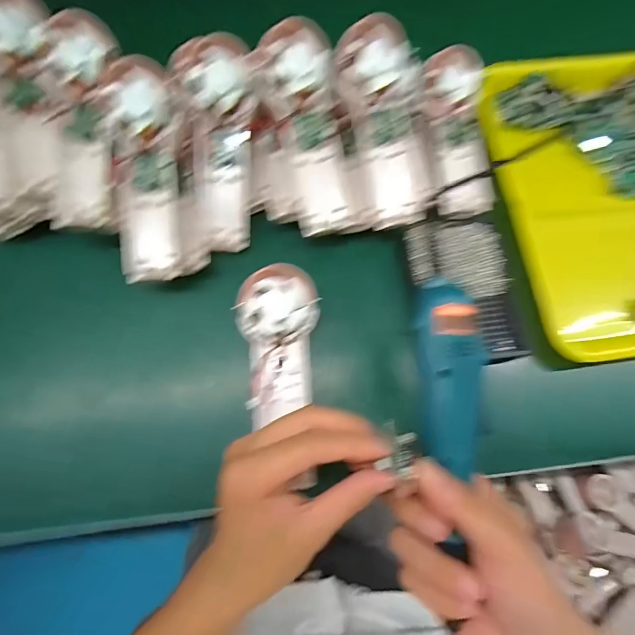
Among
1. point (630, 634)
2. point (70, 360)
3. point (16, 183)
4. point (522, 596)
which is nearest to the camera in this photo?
point (522, 596)

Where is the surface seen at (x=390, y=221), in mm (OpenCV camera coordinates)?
(70, -93, 351)

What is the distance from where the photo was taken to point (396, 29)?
1.038 feet

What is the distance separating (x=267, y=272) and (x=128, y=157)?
0.160 metres

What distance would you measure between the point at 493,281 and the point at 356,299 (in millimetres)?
150

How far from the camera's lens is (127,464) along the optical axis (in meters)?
0.684

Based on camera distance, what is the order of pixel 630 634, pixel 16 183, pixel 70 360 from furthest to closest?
pixel 630 634 > pixel 70 360 > pixel 16 183

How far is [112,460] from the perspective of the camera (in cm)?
65.3

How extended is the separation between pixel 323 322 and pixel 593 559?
2.457ft

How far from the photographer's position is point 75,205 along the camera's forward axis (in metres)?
0.316

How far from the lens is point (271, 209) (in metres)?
0.347

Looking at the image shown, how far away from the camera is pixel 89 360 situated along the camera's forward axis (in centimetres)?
53.8

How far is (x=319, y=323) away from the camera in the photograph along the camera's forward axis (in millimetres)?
433

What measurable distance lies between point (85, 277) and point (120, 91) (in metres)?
0.286

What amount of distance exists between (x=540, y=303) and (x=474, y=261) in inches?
2.76

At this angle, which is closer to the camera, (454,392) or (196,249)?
(454,392)

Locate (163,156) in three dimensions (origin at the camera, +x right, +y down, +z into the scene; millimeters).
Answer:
(-135, -142, 321)

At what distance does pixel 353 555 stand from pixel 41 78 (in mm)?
532

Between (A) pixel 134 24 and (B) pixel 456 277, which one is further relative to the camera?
(A) pixel 134 24

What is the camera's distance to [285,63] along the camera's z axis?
0.313m

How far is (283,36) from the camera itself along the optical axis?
318 mm

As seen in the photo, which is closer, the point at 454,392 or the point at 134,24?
the point at 454,392

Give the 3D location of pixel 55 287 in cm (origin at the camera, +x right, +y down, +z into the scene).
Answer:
(-33.3, -3.9, 46.6)
